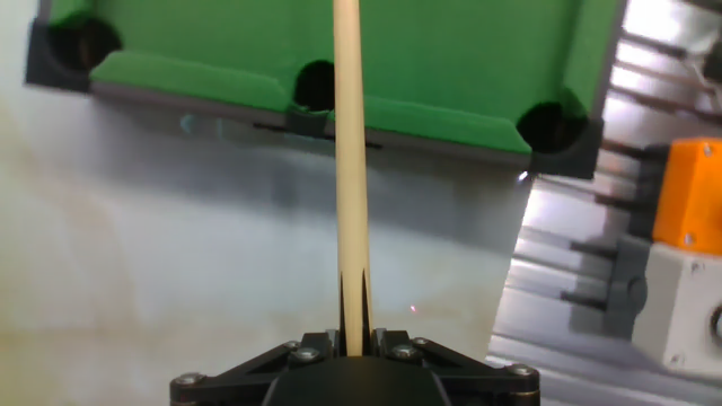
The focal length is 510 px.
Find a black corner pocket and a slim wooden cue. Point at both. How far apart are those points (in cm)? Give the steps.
Black corner pocket: at (549, 131), depth ≈ 33.3 cm
Slim wooden cue: at (352, 199), depth ≈ 16.8 cm
Difference in the image plane ≈ 13.2 cm
Depth difference = 33.3 - 16.8 = 16.5 cm
Distance = √(difference in the image plane² + depth difference²) = √(13.2² + 16.5²) = 21.1 cm
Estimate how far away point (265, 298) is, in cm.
39.3
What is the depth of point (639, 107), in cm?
38.0
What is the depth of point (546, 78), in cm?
32.2
